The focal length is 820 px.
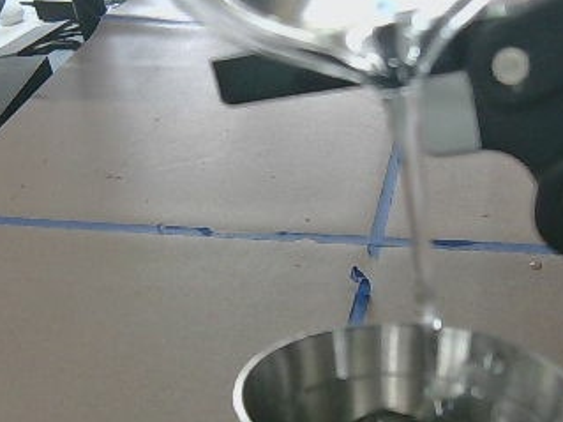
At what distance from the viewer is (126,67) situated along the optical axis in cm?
91.8

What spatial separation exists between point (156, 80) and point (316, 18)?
2.579 ft

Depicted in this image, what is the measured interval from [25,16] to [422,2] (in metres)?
1.331

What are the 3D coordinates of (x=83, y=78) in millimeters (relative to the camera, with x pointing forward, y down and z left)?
(909, -143, 213)

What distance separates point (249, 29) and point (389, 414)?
0.350 ft

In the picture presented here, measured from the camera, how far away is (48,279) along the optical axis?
2.047ft

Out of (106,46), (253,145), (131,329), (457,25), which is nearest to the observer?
(457,25)

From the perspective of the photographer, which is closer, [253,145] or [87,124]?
[253,145]

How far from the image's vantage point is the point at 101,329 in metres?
0.572

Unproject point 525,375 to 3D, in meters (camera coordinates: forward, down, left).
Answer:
(0.180, 0.037, -0.055)

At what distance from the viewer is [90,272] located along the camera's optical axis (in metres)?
0.626

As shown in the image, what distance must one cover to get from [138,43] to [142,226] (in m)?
0.371

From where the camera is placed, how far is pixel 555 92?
4.33 inches

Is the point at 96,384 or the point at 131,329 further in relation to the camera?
the point at 131,329

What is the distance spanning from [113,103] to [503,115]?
0.766 meters

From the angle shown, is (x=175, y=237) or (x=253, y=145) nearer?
(x=175, y=237)

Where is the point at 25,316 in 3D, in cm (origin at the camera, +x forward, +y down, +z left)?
(59.3, 7.5, 18.1)

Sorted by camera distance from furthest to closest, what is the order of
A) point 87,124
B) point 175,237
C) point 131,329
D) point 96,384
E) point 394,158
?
point 87,124, point 394,158, point 175,237, point 131,329, point 96,384

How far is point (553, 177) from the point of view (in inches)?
4.58

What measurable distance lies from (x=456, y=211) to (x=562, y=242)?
51.9cm

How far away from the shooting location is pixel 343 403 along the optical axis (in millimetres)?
191

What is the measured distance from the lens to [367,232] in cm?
62.3

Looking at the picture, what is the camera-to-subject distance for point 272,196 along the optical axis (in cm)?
67.7
